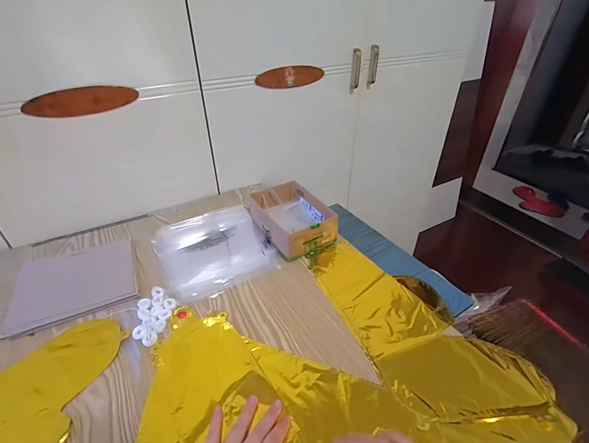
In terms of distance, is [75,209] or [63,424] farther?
[75,209]

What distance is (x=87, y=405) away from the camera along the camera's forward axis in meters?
0.415

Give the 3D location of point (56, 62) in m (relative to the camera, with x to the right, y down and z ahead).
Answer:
(-0.457, -0.306, 0.600)

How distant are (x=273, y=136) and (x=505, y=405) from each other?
2.566 feet

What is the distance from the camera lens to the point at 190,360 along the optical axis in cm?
46.2

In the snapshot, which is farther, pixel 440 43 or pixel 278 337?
pixel 440 43

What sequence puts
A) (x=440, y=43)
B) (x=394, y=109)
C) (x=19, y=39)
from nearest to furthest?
(x=19, y=39) → (x=440, y=43) → (x=394, y=109)

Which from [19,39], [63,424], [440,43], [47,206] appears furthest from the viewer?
[440,43]

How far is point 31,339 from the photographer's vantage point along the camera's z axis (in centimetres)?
49.8

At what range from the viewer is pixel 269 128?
904mm

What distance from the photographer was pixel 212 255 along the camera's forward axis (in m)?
0.657

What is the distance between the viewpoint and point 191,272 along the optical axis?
2.015 feet

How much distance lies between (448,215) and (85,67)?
2331 millimetres

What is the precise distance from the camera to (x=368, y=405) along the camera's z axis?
40.8 cm

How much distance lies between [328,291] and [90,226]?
591 mm

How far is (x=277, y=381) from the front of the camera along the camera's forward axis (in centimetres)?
43.6

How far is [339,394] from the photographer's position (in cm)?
41.9

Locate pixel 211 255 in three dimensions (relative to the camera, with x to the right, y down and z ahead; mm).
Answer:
(-176, 72, 658)

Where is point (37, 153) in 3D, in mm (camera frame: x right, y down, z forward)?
(-518, -138, 630)

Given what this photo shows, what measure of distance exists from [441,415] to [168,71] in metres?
0.792

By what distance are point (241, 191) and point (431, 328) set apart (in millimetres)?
589

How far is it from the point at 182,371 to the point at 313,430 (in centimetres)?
20.0

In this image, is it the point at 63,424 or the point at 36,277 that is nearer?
the point at 63,424
